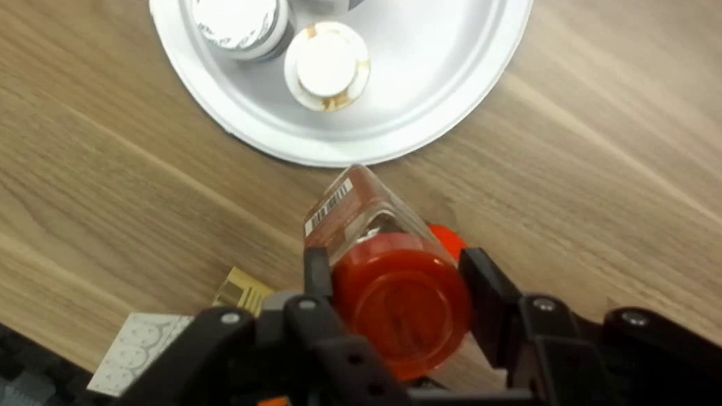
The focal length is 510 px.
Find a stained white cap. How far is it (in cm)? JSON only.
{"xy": [327, 68], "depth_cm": 22.5}
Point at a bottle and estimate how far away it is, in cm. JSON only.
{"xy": [241, 11], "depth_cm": 23.2}
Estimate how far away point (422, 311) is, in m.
0.145
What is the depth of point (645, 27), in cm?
30.1
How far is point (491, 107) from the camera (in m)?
0.317
